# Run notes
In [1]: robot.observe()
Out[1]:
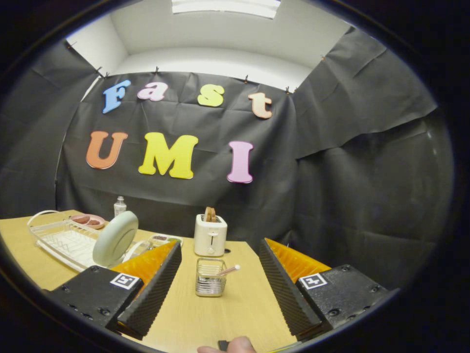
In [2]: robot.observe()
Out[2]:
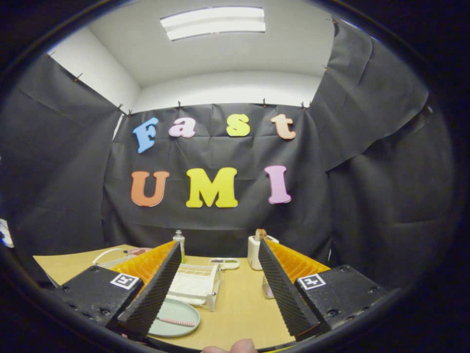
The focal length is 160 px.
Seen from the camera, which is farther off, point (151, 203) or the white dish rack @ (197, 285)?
Point (151, 203).
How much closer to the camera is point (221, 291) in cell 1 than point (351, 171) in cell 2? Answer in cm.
52.6 cm.
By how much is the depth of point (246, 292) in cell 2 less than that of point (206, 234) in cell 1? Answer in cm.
18.9 cm.
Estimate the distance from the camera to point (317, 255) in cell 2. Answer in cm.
90.7 cm.
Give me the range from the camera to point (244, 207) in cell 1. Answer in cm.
95.7 cm.
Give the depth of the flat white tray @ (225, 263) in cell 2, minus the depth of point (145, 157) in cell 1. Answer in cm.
-17.2 cm.
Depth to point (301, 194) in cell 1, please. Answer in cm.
97.8 cm.
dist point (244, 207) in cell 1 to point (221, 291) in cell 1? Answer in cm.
69.5 cm.
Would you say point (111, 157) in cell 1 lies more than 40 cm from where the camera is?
Yes.
